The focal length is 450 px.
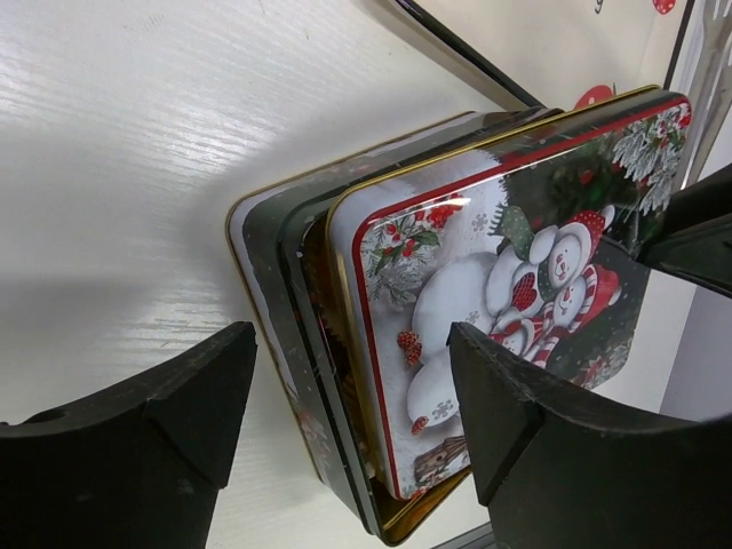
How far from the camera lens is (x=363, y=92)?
0.676ft

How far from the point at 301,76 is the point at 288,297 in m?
0.098

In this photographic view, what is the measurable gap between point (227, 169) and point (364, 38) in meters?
0.089

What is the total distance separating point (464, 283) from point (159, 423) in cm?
10.7

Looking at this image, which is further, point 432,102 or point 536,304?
point 432,102

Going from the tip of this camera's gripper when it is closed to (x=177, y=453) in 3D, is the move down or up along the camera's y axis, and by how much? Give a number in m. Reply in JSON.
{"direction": "down", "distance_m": 0.018}

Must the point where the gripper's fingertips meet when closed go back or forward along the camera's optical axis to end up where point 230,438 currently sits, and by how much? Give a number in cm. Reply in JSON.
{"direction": "back", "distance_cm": 2.9}

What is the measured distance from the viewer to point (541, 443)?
0.231 feet

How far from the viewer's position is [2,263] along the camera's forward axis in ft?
0.444

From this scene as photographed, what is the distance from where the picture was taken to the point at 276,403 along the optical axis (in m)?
0.213

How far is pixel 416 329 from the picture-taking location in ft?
0.503

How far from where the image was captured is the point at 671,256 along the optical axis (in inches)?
8.56

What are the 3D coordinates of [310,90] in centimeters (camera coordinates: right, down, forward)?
(-2.5, -8.1, 18.9)

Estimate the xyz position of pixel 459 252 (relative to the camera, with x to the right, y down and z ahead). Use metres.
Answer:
(0.030, -0.010, 0.149)

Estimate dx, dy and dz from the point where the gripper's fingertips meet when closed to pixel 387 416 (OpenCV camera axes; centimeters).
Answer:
(1.2, 3.3, 1.2)

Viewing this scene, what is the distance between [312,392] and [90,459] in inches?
4.60

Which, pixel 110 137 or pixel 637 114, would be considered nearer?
pixel 110 137

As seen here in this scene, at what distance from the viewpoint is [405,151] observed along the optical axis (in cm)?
18.7

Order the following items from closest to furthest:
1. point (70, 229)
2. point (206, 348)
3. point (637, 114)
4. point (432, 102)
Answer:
point (206, 348) < point (70, 229) < point (637, 114) < point (432, 102)

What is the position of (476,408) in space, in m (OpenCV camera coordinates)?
(0.027, 0.032, 0.112)

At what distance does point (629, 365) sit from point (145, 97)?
0.574 metres

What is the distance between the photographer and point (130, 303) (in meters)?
0.162

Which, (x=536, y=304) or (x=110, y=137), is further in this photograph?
(x=536, y=304)

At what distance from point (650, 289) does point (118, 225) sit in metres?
0.557

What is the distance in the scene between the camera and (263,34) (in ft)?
0.561

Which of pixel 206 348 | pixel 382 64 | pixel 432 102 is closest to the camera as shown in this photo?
pixel 206 348

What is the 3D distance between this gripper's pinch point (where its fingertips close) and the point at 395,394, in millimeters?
30
